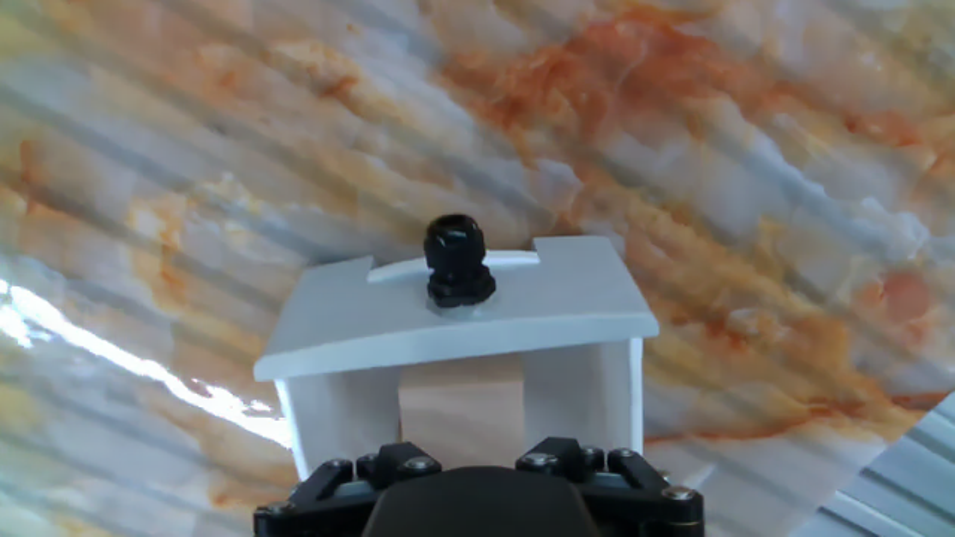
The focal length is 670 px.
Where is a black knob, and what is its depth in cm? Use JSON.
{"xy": [463, 285], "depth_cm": 27.9}
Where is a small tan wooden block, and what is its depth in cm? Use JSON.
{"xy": [458, 394], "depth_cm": 31.7}
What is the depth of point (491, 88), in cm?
32.4
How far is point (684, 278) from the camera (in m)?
0.375
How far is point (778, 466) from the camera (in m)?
0.441
